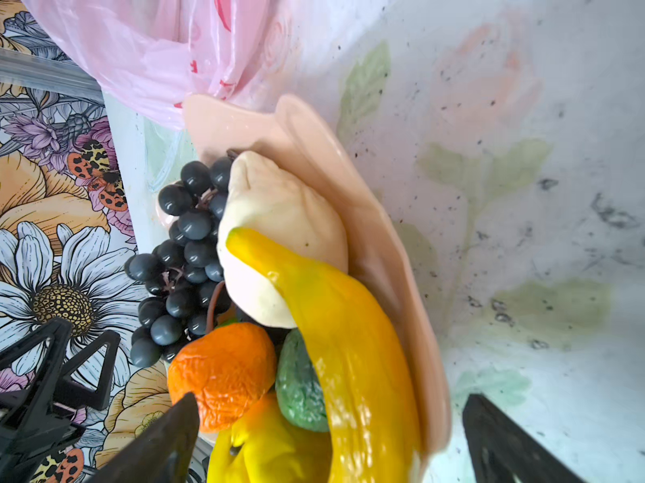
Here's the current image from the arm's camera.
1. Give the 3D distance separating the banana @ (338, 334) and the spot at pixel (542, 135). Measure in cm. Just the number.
10.6
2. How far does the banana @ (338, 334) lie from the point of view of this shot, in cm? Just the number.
8.9
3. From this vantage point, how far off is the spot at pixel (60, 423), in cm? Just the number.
23.6
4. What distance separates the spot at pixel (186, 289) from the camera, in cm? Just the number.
18.3
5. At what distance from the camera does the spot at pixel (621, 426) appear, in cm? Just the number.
9.5
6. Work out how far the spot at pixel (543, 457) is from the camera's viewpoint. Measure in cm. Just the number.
6.0
